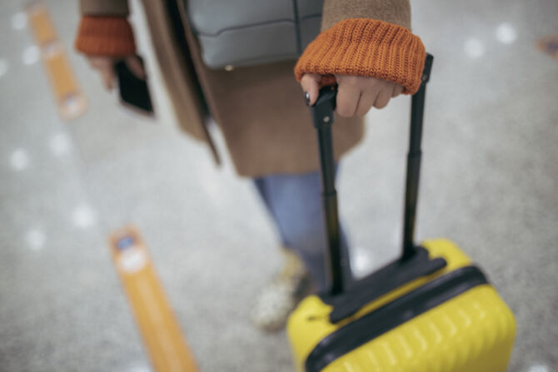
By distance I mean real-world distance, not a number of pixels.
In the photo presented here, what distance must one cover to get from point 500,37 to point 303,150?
190 cm

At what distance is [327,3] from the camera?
21.4 inches

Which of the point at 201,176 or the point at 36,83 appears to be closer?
the point at 201,176

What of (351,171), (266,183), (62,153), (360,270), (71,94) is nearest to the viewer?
(266,183)

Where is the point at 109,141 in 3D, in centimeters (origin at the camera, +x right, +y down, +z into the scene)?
(-100, -26, 217)

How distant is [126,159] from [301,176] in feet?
4.72

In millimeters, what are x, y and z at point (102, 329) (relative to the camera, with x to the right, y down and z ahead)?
(-657, 537, 1372)

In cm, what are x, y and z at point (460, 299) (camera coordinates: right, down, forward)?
(34, 21, 68)

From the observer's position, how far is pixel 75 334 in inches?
54.0

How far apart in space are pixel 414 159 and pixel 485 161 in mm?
1143

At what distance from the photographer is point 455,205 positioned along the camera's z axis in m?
1.48

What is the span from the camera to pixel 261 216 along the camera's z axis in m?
1.64

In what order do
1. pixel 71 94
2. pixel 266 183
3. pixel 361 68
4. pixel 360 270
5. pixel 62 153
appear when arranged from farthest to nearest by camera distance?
pixel 71 94 → pixel 62 153 → pixel 360 270 → pixel 266 183 → pixel 361 68

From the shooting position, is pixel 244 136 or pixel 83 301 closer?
pixel 244 136

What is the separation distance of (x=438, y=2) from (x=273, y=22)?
7.58 ft

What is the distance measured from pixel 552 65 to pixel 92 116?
2.64m

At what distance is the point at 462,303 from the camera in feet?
2.21

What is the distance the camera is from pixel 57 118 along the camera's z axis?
2.40 meters

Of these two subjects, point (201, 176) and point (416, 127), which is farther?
point (201, 176)

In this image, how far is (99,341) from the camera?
1341 millimetres

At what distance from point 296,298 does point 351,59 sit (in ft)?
3.36

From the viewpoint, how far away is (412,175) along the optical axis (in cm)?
68

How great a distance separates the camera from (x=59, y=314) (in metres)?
1.45
